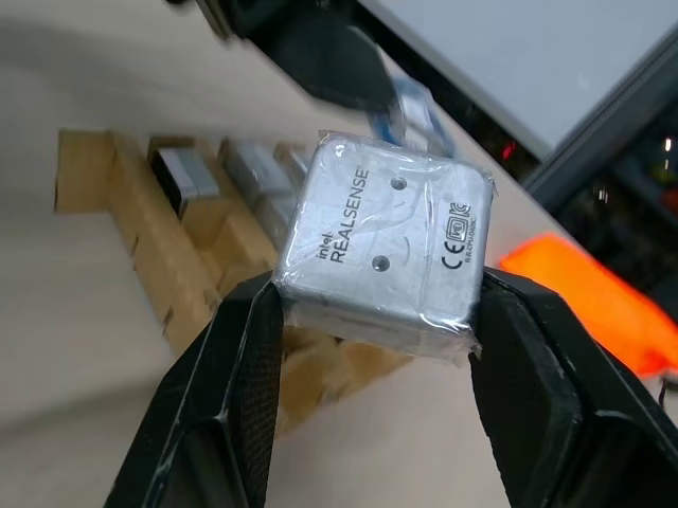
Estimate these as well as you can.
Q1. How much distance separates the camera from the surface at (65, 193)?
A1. 0.216 metres

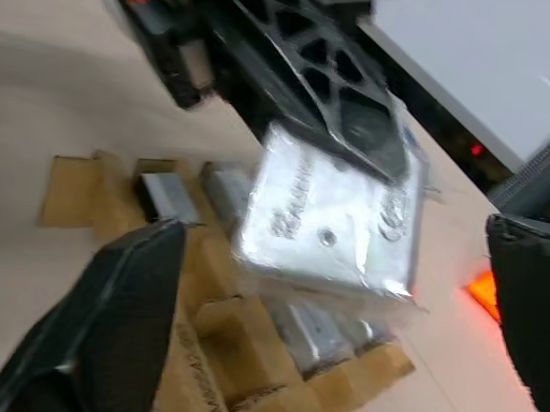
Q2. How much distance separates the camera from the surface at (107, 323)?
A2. 0.065 metres

